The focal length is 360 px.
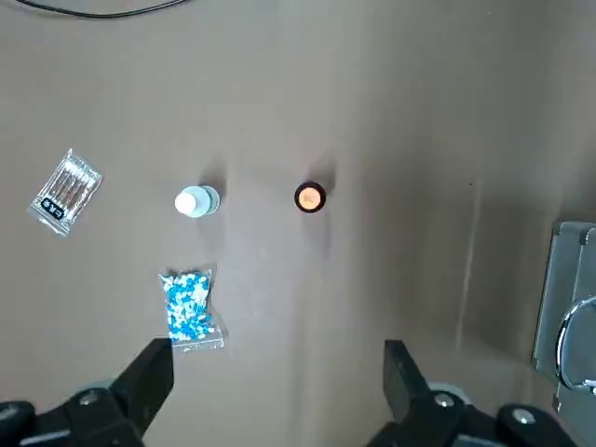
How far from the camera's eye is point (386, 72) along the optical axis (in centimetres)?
55.3

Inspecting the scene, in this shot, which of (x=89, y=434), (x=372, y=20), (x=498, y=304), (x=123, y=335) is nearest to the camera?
(x=89, y=434)

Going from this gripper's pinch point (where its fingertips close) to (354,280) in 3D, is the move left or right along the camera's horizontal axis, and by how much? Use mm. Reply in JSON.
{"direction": "right", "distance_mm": 97}

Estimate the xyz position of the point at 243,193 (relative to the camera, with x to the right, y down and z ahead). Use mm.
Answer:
(-91, -57, 585)

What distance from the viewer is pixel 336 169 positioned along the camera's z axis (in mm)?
573

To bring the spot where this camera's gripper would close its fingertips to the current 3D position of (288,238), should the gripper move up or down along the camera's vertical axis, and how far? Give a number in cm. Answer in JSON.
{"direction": "up", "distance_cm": 3.4}

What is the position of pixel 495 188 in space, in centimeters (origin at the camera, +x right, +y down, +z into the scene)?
(30.8, -6.3, 56.4)

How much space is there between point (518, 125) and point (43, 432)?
64.7cm

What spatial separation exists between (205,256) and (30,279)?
0.313m

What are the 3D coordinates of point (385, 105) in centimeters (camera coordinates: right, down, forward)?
(13.2, -19.1, 55.9)

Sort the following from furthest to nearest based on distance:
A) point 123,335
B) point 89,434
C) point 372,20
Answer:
point 123,335, point 372,20, point 89,434

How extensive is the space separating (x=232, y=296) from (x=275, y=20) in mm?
444

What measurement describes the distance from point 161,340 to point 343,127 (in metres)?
0.490

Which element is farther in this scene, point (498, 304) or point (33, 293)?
point (33, 293)

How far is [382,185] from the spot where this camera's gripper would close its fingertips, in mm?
455

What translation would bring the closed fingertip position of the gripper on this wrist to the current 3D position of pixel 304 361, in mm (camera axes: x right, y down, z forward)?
(16, 174, 453)

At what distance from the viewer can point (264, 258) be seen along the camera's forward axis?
23.40 inches

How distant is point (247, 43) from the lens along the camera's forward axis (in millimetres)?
558

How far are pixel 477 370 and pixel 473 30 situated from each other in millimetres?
539

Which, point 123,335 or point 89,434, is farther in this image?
point 123,335

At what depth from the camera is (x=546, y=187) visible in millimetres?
559

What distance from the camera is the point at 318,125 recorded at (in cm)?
56.7

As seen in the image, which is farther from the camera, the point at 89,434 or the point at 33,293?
the point at 33,293

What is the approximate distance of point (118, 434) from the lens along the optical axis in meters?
0.076

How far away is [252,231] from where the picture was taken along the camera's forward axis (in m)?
0.591

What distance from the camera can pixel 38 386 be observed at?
640 mm

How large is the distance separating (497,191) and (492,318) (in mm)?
207
